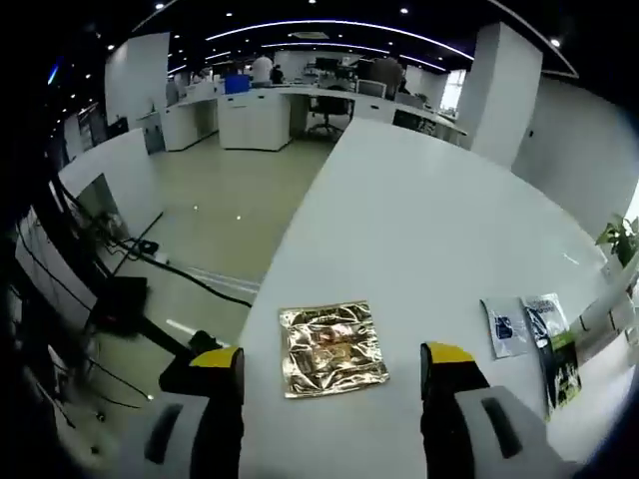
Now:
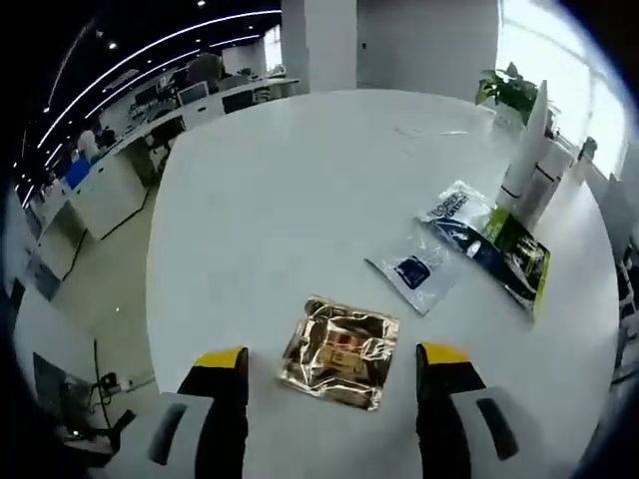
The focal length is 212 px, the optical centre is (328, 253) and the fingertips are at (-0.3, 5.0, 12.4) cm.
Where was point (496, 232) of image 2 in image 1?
[559, 344]
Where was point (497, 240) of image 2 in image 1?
[557, 351]
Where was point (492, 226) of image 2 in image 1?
[559, 339]
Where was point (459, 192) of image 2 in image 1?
[551, 301]
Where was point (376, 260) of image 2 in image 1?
[488, 305]
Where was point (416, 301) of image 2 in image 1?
[498, 348]
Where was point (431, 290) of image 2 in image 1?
[508, 348]
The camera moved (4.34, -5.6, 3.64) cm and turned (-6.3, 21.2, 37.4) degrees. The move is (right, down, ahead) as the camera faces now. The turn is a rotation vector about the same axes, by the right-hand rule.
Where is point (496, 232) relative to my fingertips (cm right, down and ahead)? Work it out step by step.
Match in image 1: (559, 344)
Lens distortion: too large to triangulate
Depth: about 16.8 cm
Right of the camera: about 17.5 cm
Down from the camera: about -2.2 cm
Offset = (right, down, depth) - fingertips = (17.5, -2.2, 16.8) - (-0.3, 5.0, 12.4) = (17.8, -7.2, 4.4) cm
If I closed now, would that point be between the fingertips? no
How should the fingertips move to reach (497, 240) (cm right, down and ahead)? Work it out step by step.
Match in image 1: (557, 351)
Lens distortion: too large to triangulate
Depth: about 16.1 cm
Right of the camera: about 16.8 cm
Down from the camera: about -1.2 cm
Offset = (right, down, depth) - fingertips = (16.8, -1.2, 16.1) - (-0.3, 5.0, 12.4) = (17.1, -6.2, 3.7) cm
If I closed now, would that point be between the fingertips? no
